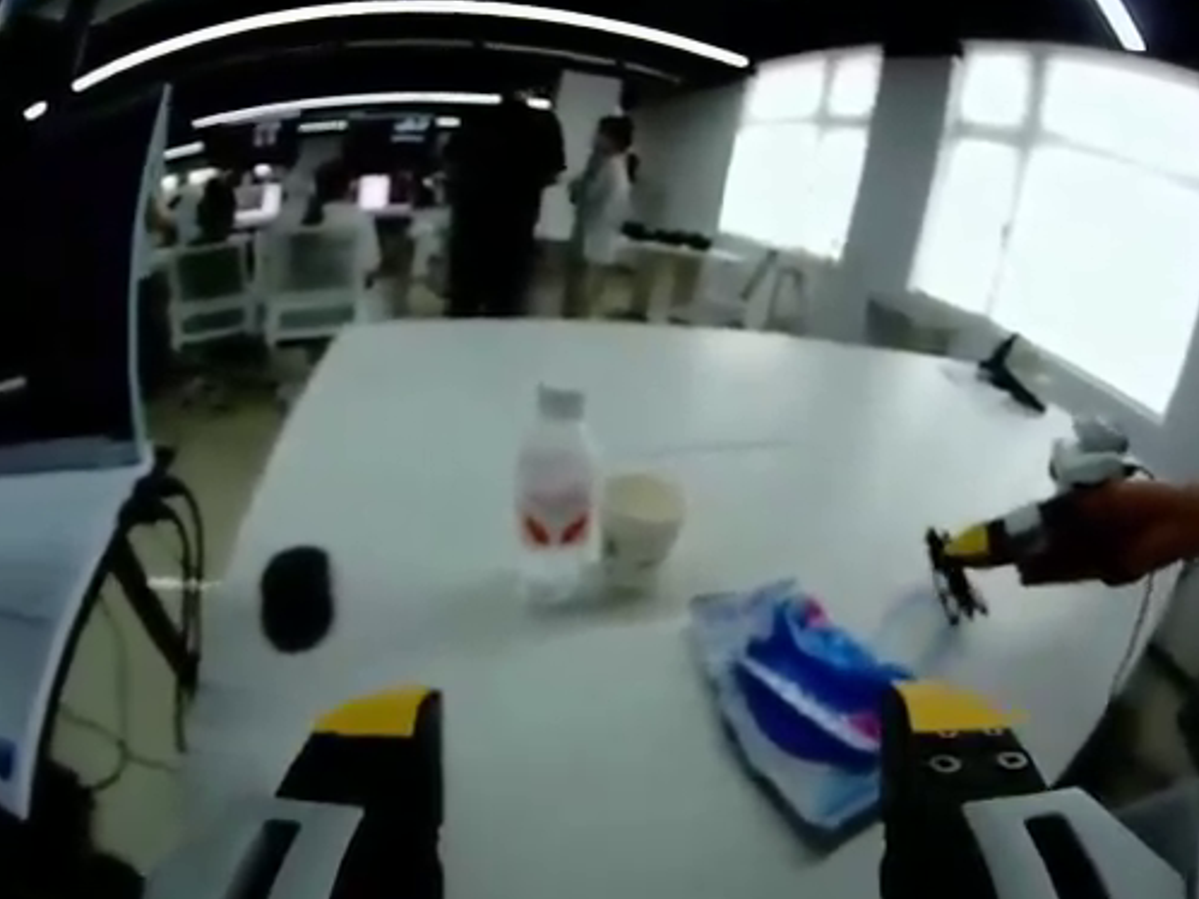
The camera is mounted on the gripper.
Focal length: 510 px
### Is the black computer mouse lost if only the right half of the frame is kept?
Yes

### If image x increased to the left instead, would the x of the black computer mouse minus the x of the cup be positive or negative?
Positive

